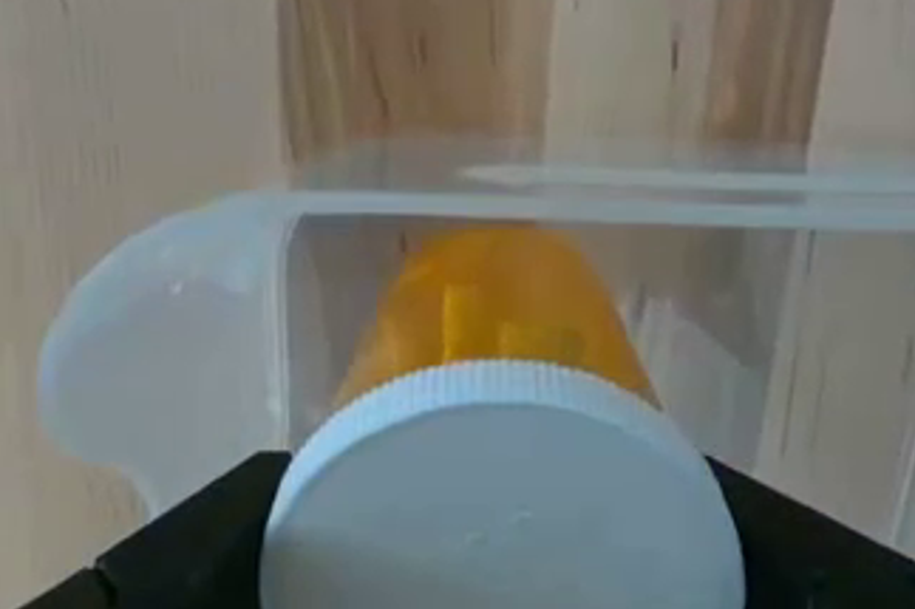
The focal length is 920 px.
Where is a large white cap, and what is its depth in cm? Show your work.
Location: (502, 576)
Endpoints: (262, 572), (740, 572)
Apparent span = 740 - 262 = 478 px
Actual span: about 4.1 cm
Distance = focal length * actual span / apparent span = 920 * 4.1 / 478 = 7.9 cm
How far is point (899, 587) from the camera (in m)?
0.071
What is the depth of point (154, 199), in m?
0.163
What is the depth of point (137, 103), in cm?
15.7
